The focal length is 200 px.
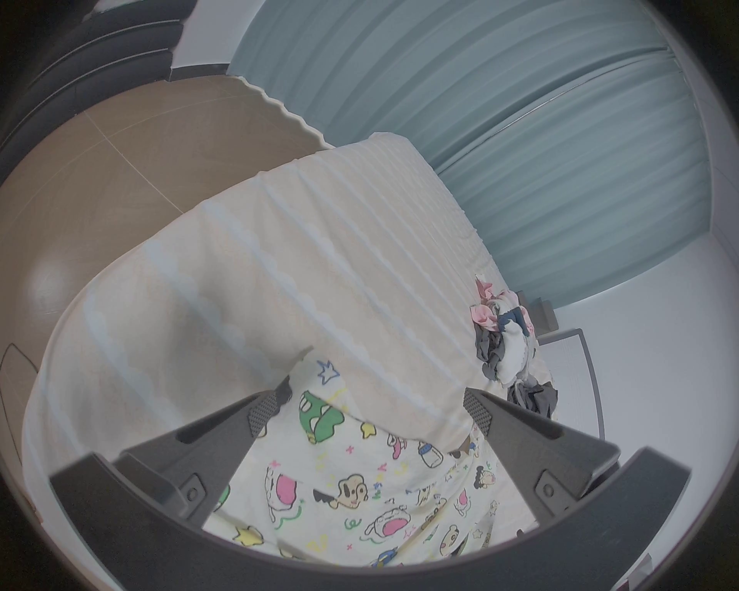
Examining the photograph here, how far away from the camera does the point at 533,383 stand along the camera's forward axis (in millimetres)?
577

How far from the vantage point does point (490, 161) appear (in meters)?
0.938

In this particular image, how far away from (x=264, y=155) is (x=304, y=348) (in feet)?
3.405

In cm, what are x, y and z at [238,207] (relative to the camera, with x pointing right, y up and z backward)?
(-14.6, 9.6, -18.7)

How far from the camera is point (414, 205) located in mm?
510

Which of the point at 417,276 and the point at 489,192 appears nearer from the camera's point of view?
the point at 417,276

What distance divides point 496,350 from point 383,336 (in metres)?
0.368

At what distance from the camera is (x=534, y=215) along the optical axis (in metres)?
1.052

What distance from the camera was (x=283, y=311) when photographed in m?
0.183

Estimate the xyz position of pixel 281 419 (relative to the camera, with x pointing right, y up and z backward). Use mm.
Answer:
(-69, -99, -134)

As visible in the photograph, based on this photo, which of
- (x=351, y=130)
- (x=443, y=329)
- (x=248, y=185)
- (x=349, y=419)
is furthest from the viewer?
(x=351, y=130)

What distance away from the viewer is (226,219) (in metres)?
0.174

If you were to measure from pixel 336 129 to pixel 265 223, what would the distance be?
1.327 meters

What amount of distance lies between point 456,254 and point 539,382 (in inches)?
40.76

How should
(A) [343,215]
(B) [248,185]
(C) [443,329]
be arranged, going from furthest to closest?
(C) [443,329] → (A) [343,215] → (B) [248,185]

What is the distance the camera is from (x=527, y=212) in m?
1.063

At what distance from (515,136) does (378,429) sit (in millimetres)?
1437

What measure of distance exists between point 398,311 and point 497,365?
385mm

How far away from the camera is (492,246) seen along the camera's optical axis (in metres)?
1.343

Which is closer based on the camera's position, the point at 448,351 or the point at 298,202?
the point at 298,202

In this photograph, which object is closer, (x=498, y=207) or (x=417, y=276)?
(x=417, y=276)

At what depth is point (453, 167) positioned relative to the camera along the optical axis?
3.411 feet

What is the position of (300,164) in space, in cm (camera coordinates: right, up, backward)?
(-11.5, 21.5, -28.5)
